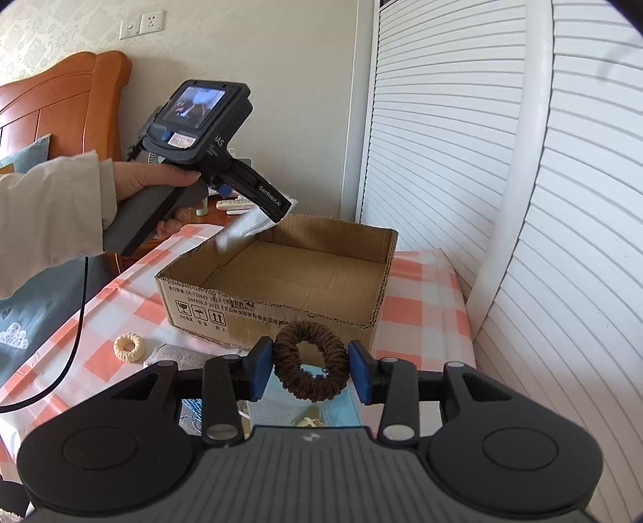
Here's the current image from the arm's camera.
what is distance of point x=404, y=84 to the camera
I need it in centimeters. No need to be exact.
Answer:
Around 65cm.
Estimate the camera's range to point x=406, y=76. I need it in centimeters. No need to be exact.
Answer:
Around 63cm.
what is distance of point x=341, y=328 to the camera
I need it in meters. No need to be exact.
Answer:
Around 0.27m.
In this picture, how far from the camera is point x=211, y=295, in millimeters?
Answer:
Around 299mm.
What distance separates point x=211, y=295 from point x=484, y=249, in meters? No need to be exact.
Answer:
Around 0.42m.
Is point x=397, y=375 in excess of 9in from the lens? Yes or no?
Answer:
No.
